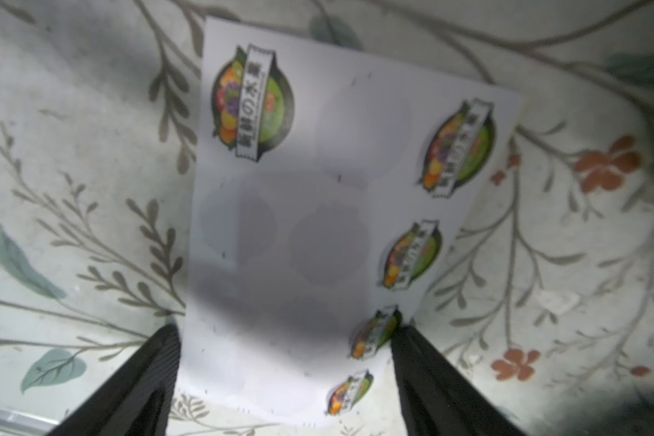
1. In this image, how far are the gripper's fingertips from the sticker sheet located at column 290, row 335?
0.011 m.
